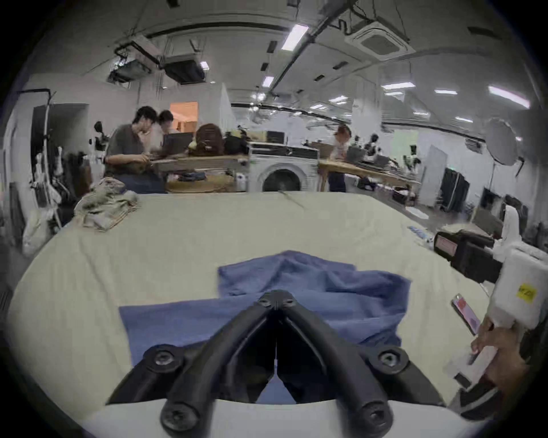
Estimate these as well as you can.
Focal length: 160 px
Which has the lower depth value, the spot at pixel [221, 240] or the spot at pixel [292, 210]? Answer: the spot at pixel [221, 240]
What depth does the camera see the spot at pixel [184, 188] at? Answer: 1335 mm
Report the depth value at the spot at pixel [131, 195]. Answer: 543 mm
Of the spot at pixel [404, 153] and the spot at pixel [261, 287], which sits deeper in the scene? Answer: the spot at pixel [404, 153]
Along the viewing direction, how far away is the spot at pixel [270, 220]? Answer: 570 mm
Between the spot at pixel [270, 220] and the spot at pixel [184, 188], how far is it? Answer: 1152 mm
